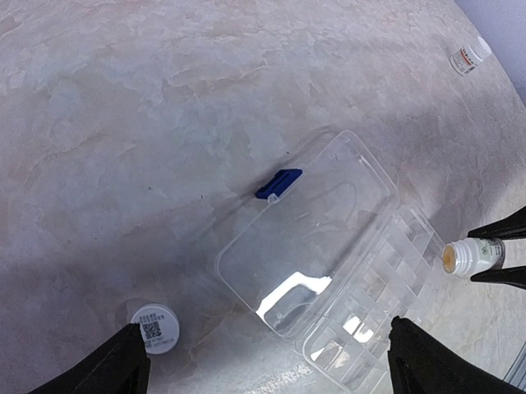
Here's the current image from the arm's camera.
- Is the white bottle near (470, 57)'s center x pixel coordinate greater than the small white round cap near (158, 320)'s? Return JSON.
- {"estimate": "yes"}
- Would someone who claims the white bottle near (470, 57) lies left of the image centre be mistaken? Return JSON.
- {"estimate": "yes"}
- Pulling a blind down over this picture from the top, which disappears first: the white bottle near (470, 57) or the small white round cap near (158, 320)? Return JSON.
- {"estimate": "the white bottle"}
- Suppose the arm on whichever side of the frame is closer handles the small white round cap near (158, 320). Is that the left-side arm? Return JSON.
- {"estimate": "yes"}
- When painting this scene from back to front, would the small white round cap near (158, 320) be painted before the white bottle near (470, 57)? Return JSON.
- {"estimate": "no"}
